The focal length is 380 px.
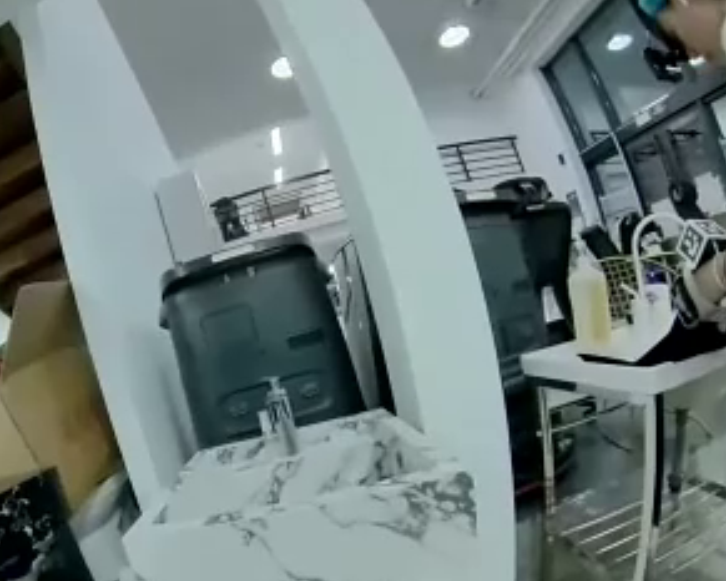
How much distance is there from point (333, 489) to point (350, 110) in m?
0.859

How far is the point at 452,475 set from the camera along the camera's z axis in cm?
41.9

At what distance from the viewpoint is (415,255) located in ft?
2.999

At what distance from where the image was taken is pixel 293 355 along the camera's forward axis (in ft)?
3.694

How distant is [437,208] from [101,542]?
1490 mm

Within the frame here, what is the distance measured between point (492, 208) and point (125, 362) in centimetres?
129.8

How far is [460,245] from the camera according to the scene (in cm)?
93.9

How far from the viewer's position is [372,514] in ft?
1.296

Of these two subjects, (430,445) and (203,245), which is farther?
(203,245)

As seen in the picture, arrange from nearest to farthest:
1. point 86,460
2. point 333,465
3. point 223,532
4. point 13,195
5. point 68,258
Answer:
point 223,532
point 333,465
point 86,460
point 68,258
point 13,195

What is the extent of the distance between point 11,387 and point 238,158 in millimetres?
5379

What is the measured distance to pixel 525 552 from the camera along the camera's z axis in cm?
109.0

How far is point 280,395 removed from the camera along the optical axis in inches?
29.51

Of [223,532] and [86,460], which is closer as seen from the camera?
[223,532]

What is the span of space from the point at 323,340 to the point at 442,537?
0.813 meters

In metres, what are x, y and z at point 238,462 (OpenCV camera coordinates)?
(-0.260, 0.372, 0.737)

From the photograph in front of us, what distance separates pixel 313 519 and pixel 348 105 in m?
0.897

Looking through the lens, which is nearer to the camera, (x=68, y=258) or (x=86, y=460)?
(x=86, y=460)

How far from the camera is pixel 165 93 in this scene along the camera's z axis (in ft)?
15.047

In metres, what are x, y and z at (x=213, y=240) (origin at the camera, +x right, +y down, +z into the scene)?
(-0.839, -0.325, 2.150)

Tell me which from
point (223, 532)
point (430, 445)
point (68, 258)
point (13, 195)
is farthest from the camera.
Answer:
point (13, 195)

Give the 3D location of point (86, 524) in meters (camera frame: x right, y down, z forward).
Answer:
(-0.875, 0.736, 0.827)

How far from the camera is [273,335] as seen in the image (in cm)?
111.9
